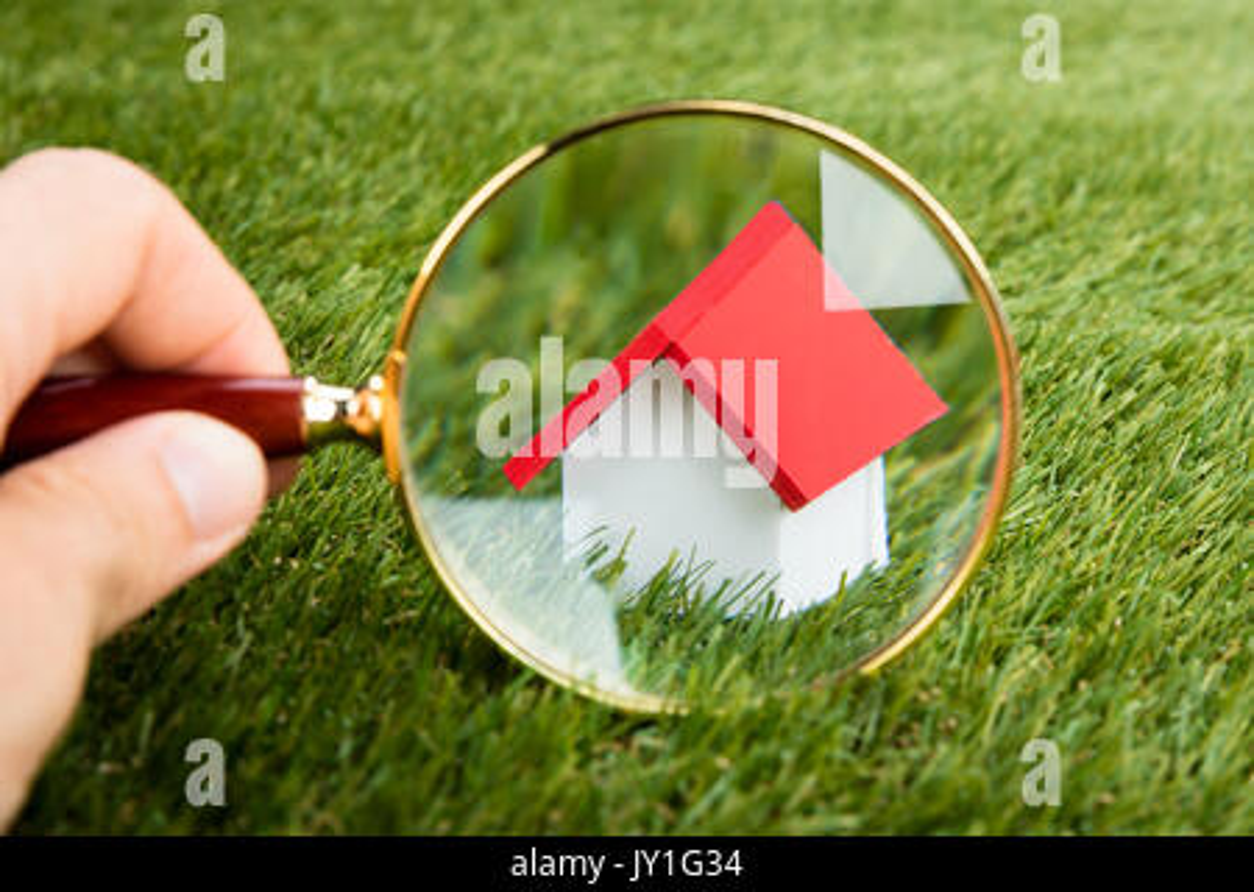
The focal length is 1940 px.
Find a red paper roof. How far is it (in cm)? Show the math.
Position in the image: (778, 330)
Opposite edges: (505, 464), (907, 363)
Apparent size = sqrt((907 - 505)^2 + (464 - 363)^2) = 414 px
Real size ≈ 5.3 cm
Depth = focal length * real size / apparent size = 1940 * 5.3 / 414 = 24.8 cm
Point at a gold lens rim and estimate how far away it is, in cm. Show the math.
Position in the image: (862, 157)
Opposite edges: (383, 391), (1018, 374)
Apparent size = sqrt((1018 - 383)^2 + (391 - 374)^2) = 635 px
Real size ≈ 7.7 cm
Depth = focal length * real size / apparent size = 1940 * 7.7 / 635 = 23.5 cm
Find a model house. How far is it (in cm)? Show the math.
Position in the image: (739, 427)
Opposite edges: (572, 550), (879, 327)
Apparent size = sqrt((879 - 572)^2 + (550 - 327)^2) = 379 px
Real size ≈ 4.9 cm
Depth = focal length * real size / apparent size = 1940 * 4.9 / 379 = 25.1 cm
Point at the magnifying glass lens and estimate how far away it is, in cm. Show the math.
Position in the image: (700, 411)
Opposite edges: (405, 444), (1001, 377)
Apparent size = sqrt((1001 - 405)^2 + (444 - 377)^2) = 600 px
Real size ≈ 7.6 cm
Depth = focal length * real size / apparent size = 1940 * 7.6 / 600 = 24.6 cm
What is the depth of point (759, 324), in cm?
24.6
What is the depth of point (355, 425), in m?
0.23
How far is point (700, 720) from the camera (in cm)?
24.3
